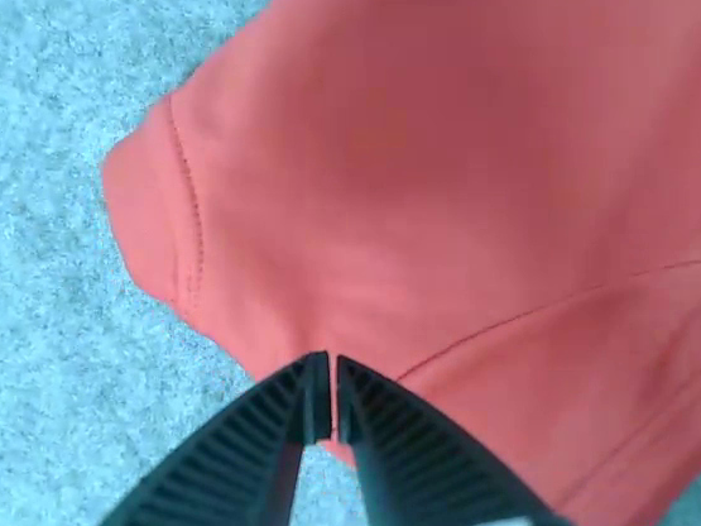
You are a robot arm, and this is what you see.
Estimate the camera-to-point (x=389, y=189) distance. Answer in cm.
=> Depth: 17.7 cm.
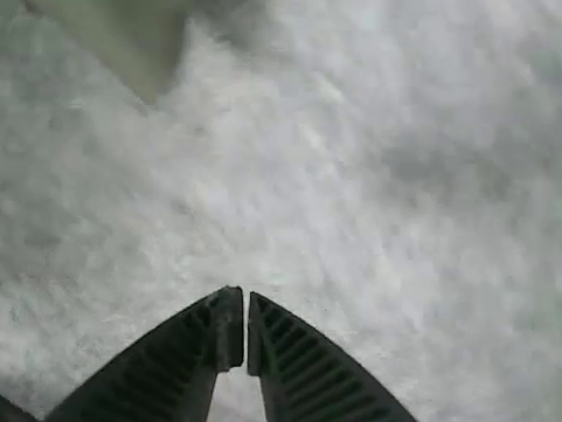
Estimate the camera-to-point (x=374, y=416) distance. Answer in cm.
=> Depth: 9.0 cm.
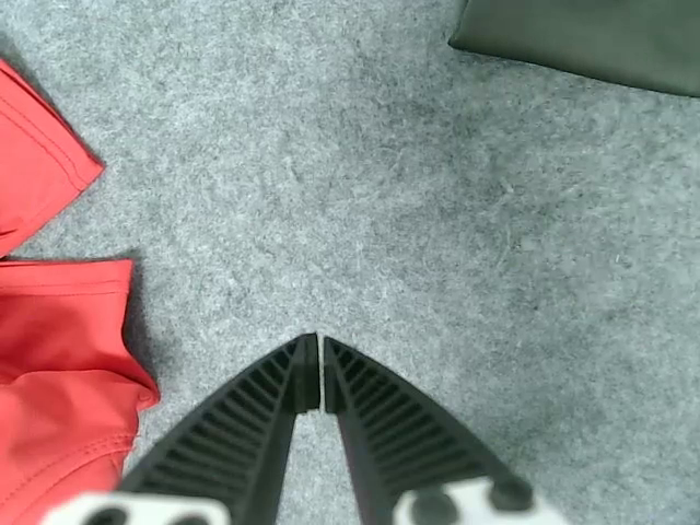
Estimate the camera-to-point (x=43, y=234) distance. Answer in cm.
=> Depth: 26.8 cm.
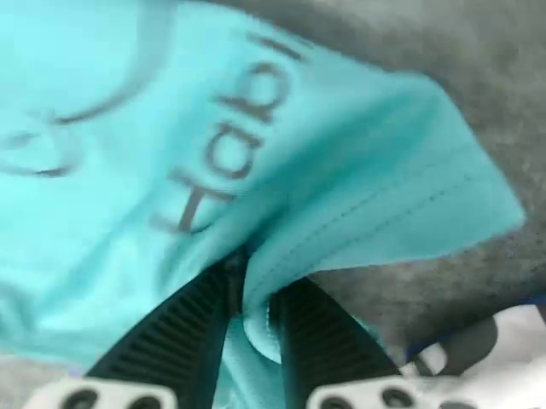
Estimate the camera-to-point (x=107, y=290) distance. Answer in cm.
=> Depth: 13.8 cm.
